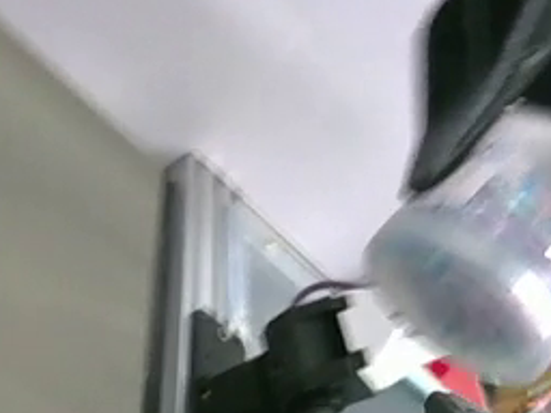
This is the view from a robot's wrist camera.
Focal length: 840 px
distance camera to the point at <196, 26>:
80.9 centimetres
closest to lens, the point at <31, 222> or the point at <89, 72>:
The point at <31, 222>
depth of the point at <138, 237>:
74.9 centimetres
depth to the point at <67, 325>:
60.5 centimetres
